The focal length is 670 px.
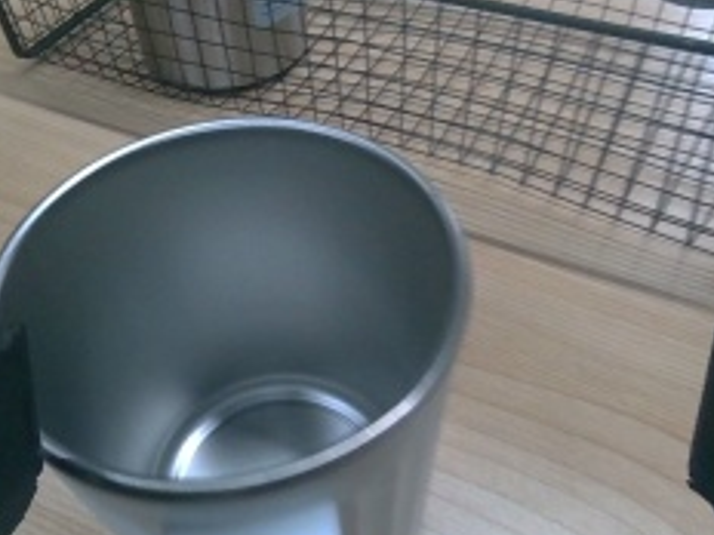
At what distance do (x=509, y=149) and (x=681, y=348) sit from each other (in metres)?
0.112

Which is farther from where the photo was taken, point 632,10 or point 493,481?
point 632,10

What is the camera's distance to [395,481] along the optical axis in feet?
0.380

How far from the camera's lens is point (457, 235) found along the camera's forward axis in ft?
0.392

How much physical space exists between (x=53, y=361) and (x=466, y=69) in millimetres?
259

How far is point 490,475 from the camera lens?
0.197 meters

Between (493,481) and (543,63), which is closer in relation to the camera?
(493,481)

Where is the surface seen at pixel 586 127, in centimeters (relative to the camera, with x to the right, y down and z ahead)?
(9.8, -6.0, 30.1)

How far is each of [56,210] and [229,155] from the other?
3.9cm

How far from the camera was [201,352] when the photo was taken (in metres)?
0.175

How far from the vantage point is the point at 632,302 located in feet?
0.780

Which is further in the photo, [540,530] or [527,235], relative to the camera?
[527,235]

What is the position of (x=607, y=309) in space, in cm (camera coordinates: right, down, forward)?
(8.5, 1.5, 23.6)

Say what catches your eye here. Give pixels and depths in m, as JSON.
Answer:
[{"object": "mug", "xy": [238, 290], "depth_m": 0.170}, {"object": "basket", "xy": [577, 106], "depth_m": 0.311}]

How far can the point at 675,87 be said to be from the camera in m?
0.320

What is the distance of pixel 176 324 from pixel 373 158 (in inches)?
2.65

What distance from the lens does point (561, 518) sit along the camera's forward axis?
7.39 inches

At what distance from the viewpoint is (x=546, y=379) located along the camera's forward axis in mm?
218
